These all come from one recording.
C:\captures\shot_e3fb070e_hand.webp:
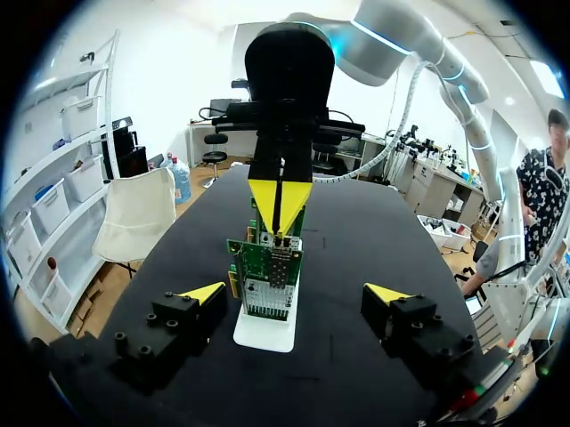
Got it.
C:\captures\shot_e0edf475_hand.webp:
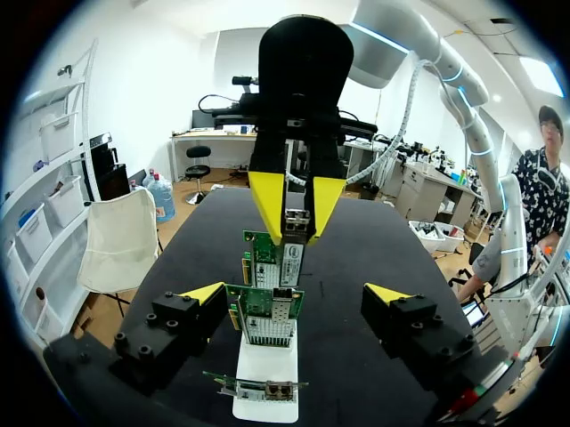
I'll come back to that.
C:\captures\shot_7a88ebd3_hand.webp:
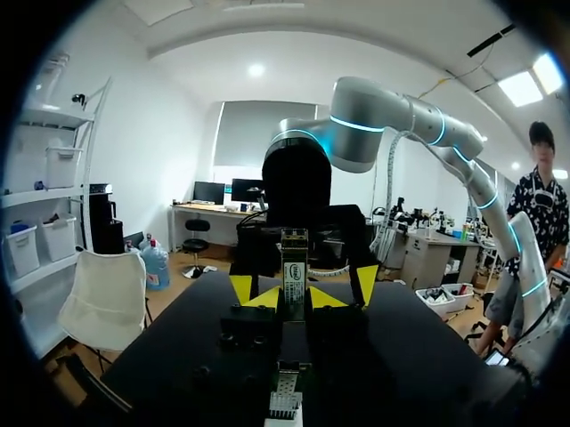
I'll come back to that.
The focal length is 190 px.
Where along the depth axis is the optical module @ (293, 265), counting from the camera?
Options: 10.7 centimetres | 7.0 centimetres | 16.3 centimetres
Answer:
10.7 centimetres
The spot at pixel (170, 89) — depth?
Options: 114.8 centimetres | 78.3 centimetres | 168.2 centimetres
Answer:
168.2 centimetres
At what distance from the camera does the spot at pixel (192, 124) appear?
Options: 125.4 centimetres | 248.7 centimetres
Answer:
248.7 centimetres
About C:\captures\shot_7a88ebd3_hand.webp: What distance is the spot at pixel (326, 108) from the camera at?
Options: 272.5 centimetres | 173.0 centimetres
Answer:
272.5 centimetres
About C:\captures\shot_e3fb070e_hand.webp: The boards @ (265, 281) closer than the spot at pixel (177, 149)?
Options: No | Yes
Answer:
Yes
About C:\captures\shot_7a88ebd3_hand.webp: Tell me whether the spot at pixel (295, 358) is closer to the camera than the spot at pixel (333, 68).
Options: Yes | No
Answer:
Yes
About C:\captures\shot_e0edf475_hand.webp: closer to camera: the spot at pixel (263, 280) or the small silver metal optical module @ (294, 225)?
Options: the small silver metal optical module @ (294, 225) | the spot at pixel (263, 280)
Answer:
the small silver metal optical module @ (294, 225)
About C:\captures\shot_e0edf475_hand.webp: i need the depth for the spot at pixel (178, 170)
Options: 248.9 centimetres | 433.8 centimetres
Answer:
248.9 centimetres
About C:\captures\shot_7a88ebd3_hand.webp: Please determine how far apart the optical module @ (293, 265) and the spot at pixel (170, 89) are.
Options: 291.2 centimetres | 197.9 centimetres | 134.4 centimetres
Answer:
291.2 centimetres
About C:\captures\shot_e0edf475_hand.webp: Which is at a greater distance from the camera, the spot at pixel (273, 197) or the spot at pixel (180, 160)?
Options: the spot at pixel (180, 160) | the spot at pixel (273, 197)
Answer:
the spot at pixel (180, 160)
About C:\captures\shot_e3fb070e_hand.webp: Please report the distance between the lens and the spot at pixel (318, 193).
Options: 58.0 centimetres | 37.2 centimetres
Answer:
58.0 centimetres
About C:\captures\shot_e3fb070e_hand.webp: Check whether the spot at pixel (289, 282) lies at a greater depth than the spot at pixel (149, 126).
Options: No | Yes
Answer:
No
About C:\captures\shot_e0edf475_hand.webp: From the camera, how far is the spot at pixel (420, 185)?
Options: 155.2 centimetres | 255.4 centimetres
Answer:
155.2 centimetres
